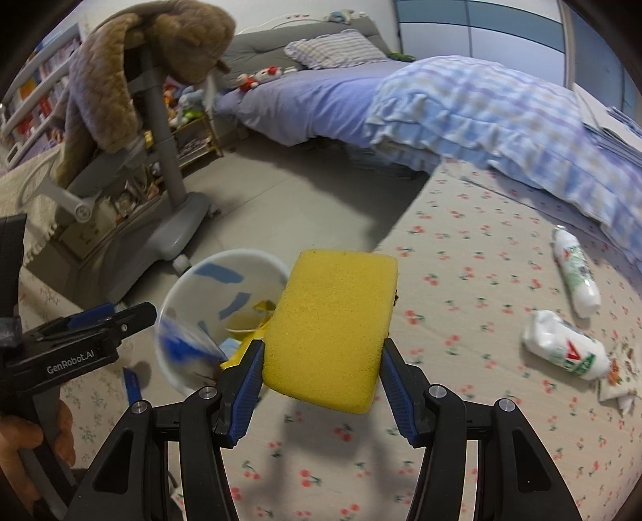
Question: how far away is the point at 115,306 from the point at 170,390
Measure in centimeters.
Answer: I'd say 43.0 centimeters.

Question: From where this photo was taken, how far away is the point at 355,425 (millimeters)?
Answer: It's roughly 158 millimeters from the lens.

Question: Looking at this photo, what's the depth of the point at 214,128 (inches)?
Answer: 50.8 inches from the camera.

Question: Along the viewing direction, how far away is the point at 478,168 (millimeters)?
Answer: 300 millimeters from the camera.

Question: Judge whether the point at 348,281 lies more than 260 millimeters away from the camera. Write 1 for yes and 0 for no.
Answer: 0

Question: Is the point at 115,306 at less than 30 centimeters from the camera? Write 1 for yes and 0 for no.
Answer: 0

